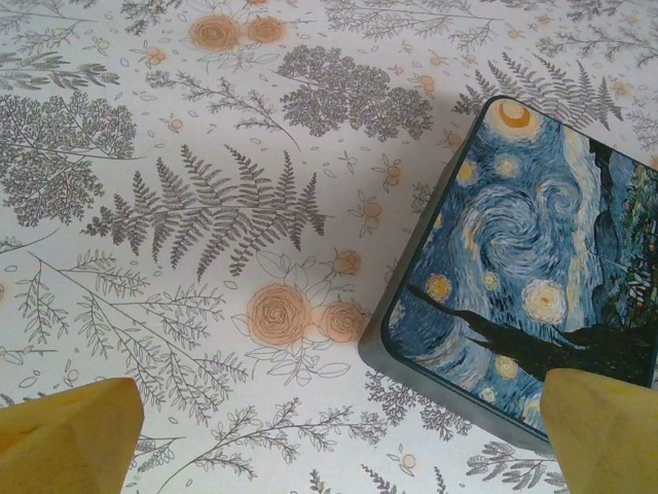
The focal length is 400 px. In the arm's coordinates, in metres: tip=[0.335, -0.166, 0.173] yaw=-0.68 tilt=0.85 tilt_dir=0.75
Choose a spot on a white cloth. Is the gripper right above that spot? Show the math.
White cloth: at (207, 125)
Spot straight below the gripper: (298, 405)
Gap right in the image ≈ -0.073 m
Gap up in the image ≈ 0.195 m
Image right, in the arm's axes = (cos(yaw), sin(yaw)) = (cos(-0.68), sin(-0.68)) = (0.778, -0.629)
Image up, in the arm's axes = (-sin(yaw), cos(yaw)) = (0.629, 0.778)
Move = gap right * image right + gap up * image up = -0.073 * (0.778, -0.629) + 0.195 * (0.629, 0.778) = (0.066, 0.198) m
Goal = tip + move = (0.335, -0.166) + (0.066, 0.198) = (0.401, 0.032) m
Distance to move = sqrt(0.066^2 + 0.198^2) = 0.209 m
Lined up (within 0.02 m)? 0.209 >= 0.02, so no
